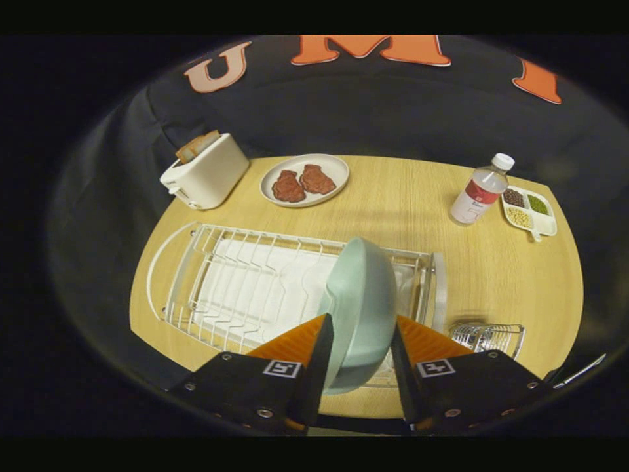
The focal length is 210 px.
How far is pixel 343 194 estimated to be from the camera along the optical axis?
427mm

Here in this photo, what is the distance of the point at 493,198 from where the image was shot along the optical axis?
9.26 inches

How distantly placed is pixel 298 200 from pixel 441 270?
0.995 ft

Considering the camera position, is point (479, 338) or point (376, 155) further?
point (376, 155)

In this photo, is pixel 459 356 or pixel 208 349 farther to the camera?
pixel 208 349

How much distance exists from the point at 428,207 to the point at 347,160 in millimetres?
226

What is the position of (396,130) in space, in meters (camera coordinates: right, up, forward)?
(0.187, 0.304, 0.440)

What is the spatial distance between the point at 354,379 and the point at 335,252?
265 mm

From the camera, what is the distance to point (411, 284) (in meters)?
0.296

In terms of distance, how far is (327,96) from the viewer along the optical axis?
415 mm

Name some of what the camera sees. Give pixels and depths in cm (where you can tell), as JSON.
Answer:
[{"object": "pale green plate", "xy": [362, 308], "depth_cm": 10.0}, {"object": "spoon", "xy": [579, 372]}, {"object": "round wooden table", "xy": [401, 210], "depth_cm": 37.8}, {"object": "water bottle", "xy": [481, 190]}, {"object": "small wire basket", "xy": [489, 337]}, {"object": "white wire dish rack", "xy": [244, 282]}]

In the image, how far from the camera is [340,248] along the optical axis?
35.7 cm

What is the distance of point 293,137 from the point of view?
568 mm

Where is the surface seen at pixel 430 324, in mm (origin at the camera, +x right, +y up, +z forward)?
(168, -153, 262)

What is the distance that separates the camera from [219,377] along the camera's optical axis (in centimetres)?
6.3

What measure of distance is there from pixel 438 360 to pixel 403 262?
27.0 cm

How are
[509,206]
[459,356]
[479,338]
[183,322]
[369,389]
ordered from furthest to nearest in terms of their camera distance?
1. [183,322]
2. [509,206]
3. [369,389]
4. [479,338]
5. [459,356]

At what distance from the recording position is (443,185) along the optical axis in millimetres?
378
